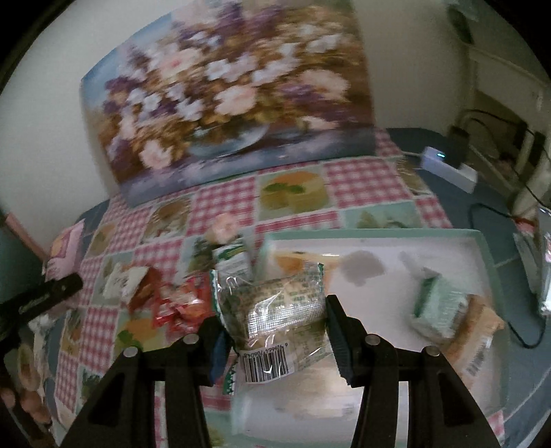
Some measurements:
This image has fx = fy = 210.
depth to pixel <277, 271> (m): 0.229
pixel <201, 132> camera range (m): 0.341
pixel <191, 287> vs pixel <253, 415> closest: pixel <253, 415>
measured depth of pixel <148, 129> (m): 0.326
